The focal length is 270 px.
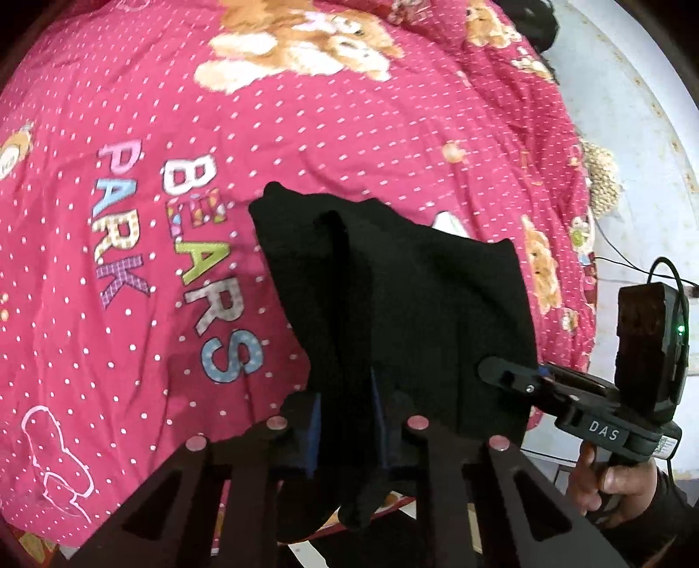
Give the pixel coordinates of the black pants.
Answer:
[393,297]

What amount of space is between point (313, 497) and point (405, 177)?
246 millimetres

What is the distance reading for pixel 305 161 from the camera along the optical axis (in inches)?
7.01

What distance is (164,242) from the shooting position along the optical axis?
0.132 metres

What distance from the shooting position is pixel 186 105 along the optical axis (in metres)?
0.134

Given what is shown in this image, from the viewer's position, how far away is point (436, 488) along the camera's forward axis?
5.0 centimetres

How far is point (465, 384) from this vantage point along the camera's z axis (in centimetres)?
15.8

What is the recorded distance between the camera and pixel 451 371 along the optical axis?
15.8 centimetres

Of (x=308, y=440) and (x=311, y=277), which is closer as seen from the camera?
(x=308, y=440)

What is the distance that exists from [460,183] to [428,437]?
0.279 m

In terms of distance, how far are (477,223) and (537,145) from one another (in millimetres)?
331

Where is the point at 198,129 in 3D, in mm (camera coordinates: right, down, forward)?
(-104, -120, 141)

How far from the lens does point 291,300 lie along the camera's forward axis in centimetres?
10.7

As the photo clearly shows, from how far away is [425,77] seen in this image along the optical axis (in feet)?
0.820

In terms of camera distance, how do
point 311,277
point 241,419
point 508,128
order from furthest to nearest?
point 508,128 → point 241,419 → point 311,277

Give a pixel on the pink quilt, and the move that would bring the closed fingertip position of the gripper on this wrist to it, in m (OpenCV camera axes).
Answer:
(131, 306), offset (-0.122, -0.031, -0.013)

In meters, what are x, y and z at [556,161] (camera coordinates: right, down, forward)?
(0.422, -0.276, 0.356)

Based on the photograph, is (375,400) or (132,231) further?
(132,231)

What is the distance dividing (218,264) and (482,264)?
0.173 m
